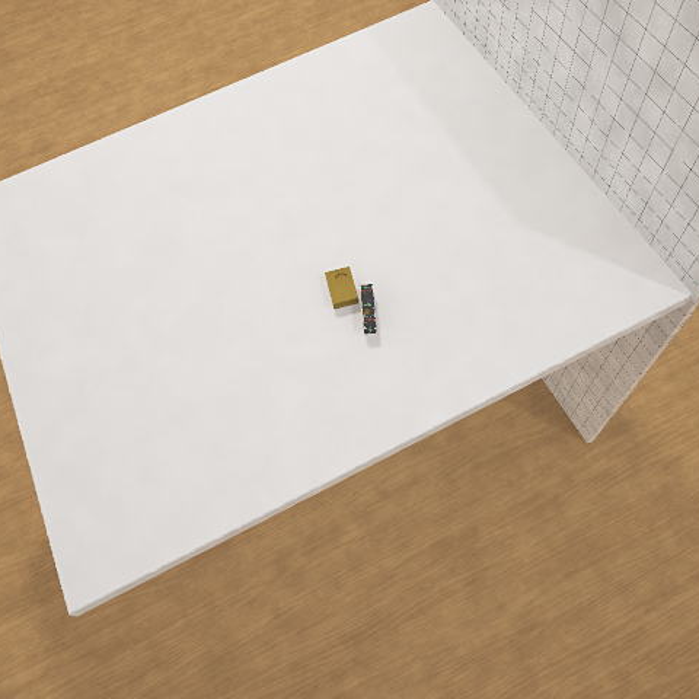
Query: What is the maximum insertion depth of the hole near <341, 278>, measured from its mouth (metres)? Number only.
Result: 0.004
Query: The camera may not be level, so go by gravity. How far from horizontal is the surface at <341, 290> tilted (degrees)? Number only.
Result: 2
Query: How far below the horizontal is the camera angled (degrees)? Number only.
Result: 64
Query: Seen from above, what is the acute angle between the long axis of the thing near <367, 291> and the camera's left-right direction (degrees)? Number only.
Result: 87
